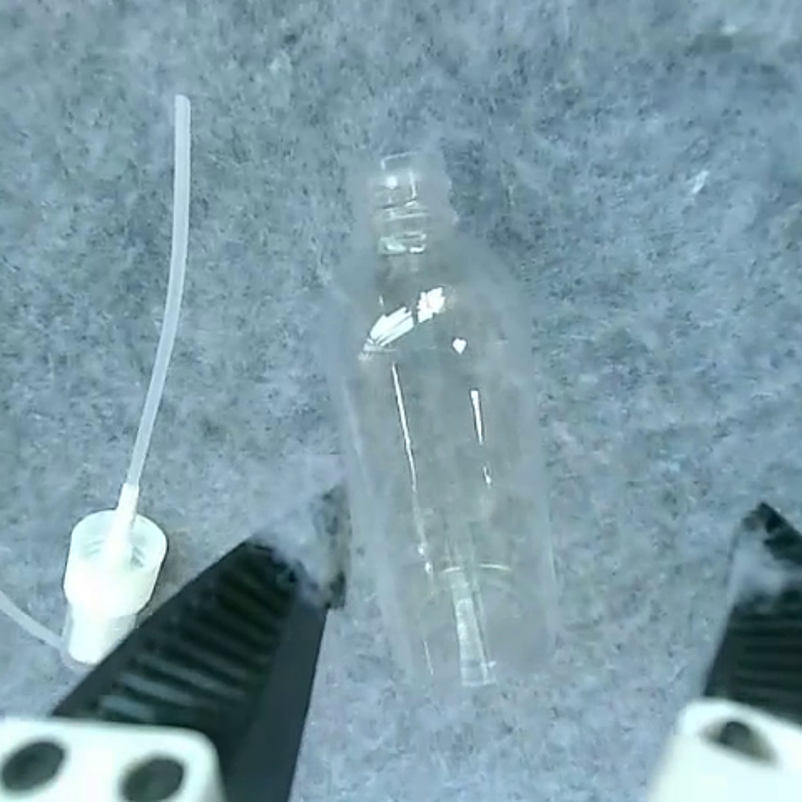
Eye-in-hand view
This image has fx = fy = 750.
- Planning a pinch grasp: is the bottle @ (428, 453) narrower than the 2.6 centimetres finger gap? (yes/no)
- No.
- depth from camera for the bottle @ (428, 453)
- Its depth is about 7.3 inches.
